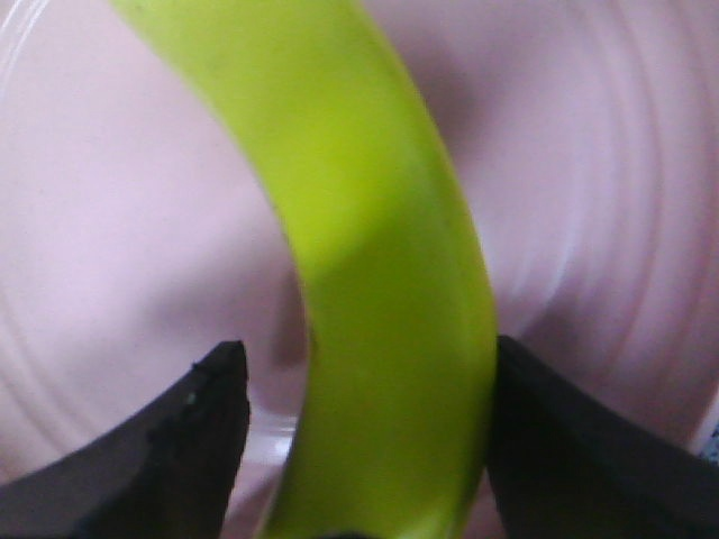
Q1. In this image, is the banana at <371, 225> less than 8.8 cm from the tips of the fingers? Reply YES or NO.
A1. YES

